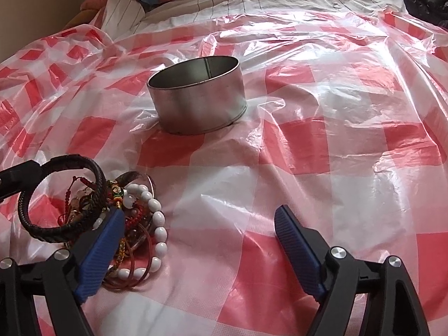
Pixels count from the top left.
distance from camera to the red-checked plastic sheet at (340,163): 137 millimeters.
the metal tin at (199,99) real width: 89 millimeters.
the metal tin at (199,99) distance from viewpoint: 184 millimeters.
